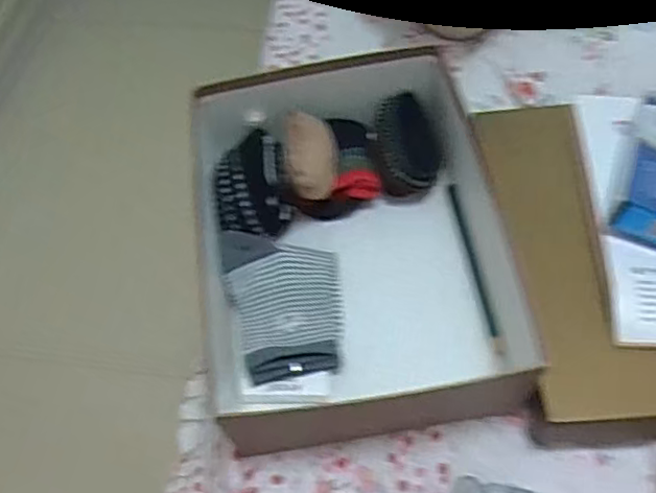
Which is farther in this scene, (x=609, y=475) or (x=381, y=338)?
(x=381, y=338)

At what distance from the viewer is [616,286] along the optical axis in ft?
1.581

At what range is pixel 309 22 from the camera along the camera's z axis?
0.736 m

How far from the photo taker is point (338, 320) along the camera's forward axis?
0.540 meters

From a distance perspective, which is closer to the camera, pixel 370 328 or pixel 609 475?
pixel 609 475

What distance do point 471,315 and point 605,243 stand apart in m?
0.116

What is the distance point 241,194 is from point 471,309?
0.213 m

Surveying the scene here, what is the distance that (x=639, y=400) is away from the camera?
17.67 inches

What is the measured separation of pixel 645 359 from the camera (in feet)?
1.514

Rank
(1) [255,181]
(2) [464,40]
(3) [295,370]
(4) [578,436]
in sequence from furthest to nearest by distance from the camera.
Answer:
(2) [464,40] > (1) [255,181] > (3) [295,370] > (4) [578,436]

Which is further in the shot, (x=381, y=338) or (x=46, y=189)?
(x=46, y=189)

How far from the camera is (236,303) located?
54.1 cm

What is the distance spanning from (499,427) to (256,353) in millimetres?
193

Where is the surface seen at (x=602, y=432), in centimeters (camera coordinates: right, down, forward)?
(18.8, 12.8, 45.6)

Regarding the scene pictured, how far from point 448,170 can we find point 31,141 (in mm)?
1113

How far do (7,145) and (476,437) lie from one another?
1.209 meters

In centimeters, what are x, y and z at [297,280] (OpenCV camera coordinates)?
(-2.6, 2.8, 55.3)

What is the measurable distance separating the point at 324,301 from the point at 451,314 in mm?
105

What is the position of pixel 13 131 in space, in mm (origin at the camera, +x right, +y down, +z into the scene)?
(-652, -239, 1373)

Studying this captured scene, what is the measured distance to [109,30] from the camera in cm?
161.4

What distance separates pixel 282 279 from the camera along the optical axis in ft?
1.812

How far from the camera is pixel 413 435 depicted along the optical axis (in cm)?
49.8

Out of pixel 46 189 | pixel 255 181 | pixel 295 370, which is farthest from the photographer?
pixel 46 189
